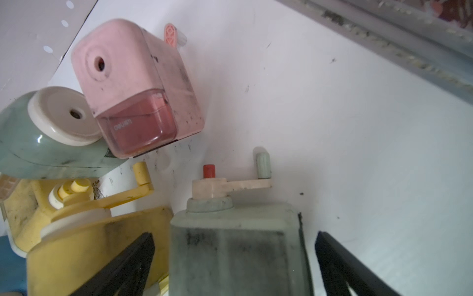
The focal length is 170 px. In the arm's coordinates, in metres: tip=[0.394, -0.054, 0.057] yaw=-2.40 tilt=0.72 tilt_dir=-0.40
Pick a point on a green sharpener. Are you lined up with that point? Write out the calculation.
Green sharpener: pixel (238, 263)
Spot straight below the gripper: (236, 241)
Error right in the image ≈ 0.005 m
Error up in the image ≈ -0.006 m
Image right, in the arm's axes = (cos(yaw), sin(yaw)) = (cos(-2.40), sin(-2.40)) = (-0.737, -0.675)
Image up, in the arm's axes = (-sin(yaw), cos(yaw)) = (0.675, -0.737)
Move = error right × image right + error up × image up = 0.005 × (-0.737, -0.675) + (-0.006) × (0.675, -0.737) = (-0.008, 0.001) m
Goal = tip + move = (0.394, -0.054) + (-0.008, 0.001) = (0.386, -0.053) m
Distance to move = √((-0.008)² + 0.001²) = 0.008 m
Lined up (within 0.02 m)? 0.008 < 0.02, so yes
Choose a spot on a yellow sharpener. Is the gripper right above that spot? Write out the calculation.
Yellow sharpener: pixel (84, 240)
Spot straight below the gripper: (236, 241)
Error right in the image ≈ -0.082 m
Error up in the image ≈ -0.001 m
Image right, in the arm's axes = (cos(yaw), sin(yaw)) = (cos(-2.40), sin(-2.40)) = (-0.737, -0.675)
Image up, in the arm's axes = (-sin(yaw), cos(yaw)) = (0.675, -0.737)
Move = error right × image right + error up × image up = -0.082 × (-0.737, -0.675) + (-0.001) × (0.675, -0.737) = (0.060, 0.056) m
Goal = tip + move = (0.394, -0.054) + (0.060, 0.056) = (0.454, 0.002) m
Distance to move = √(0.060² + 0.056²) = 0.082 m
Lined up (within 0.02 m)? 0.082 ≥ 0.02, so no
